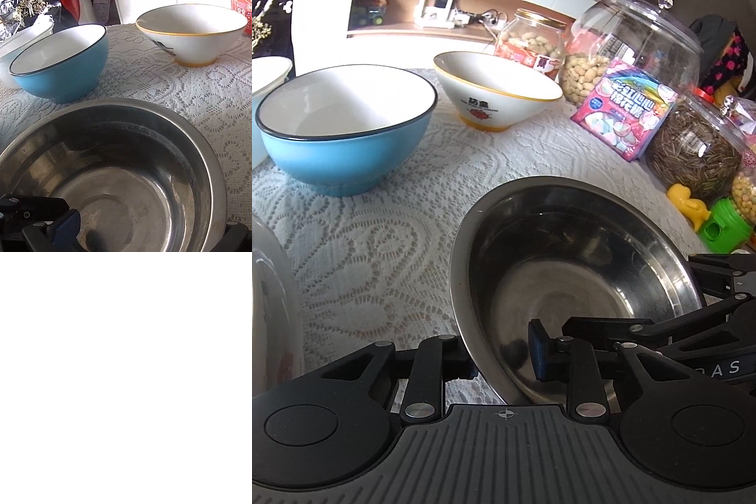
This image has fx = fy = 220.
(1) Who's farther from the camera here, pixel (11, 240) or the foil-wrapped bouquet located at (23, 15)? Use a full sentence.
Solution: Of the two, pixel (11, 240) and the foil-wrapped bouquet located at (23, 15), the farther is the foil-wrapped bouquet located at (23, 15).
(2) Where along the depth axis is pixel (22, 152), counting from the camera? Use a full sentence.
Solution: The distance from the camera to pixel (22, 152) is 0.159 m.
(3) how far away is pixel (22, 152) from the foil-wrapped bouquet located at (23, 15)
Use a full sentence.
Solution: Pixel (22, 152) lies at a distance from the foil-wrapped bouquet located at (23, 15) of about 0.394 m.
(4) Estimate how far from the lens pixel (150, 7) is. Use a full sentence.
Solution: The estimated depth of pixel (150, 7) from the camera is 1.522 m.
